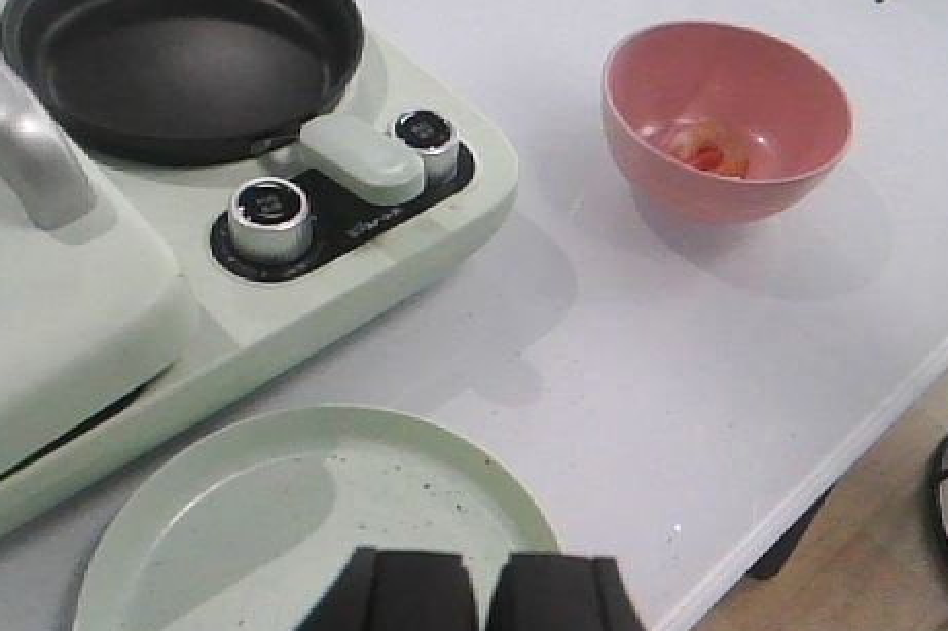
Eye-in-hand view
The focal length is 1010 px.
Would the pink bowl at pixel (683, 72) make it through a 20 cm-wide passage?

Yes

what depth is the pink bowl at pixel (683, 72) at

The camera is 58.2 cm from the pink bowl at pixel (683, 72).

